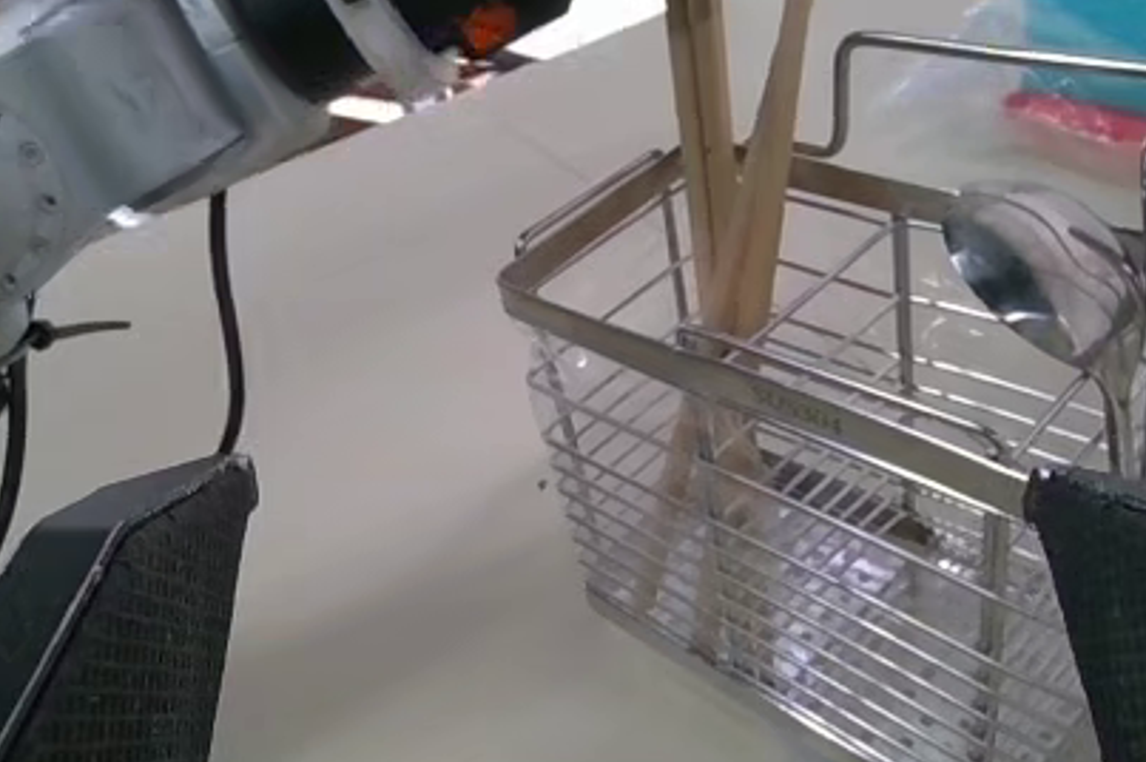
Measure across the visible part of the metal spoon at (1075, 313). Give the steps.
Physical size ≈ 2.3 cm
Endpoints: (1033, 346), (1134, 267)
Size in pixels = √((1134 − 1033)² + (346 − 267)²) = 128 px
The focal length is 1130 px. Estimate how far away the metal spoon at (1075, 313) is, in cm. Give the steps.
Distance = focal length × physical size ÷ size in pixels = 1130 × 2.3 ÷ 128 = 20.3 cm
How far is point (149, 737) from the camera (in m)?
0.075
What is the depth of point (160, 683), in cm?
7.7
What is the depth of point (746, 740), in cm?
32.6
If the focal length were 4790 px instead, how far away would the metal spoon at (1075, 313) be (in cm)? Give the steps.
Distance = focal length × physical size ÷ size in pixels = 4790 × 2.3 ÷ 128 = 86.1 cm
